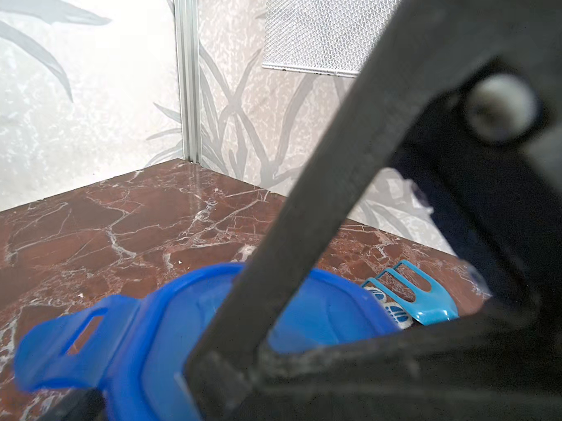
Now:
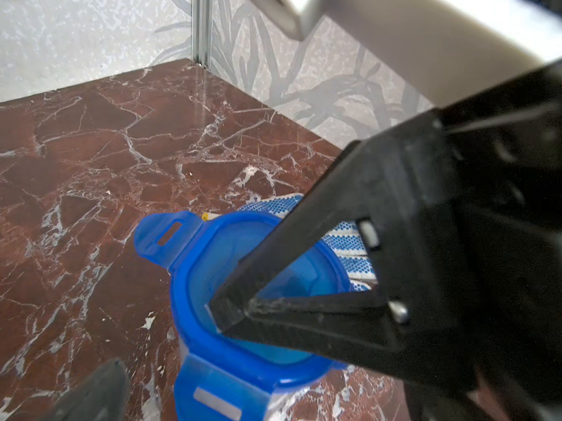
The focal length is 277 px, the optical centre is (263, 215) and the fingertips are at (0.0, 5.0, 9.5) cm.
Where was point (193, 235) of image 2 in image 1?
[130, 322]
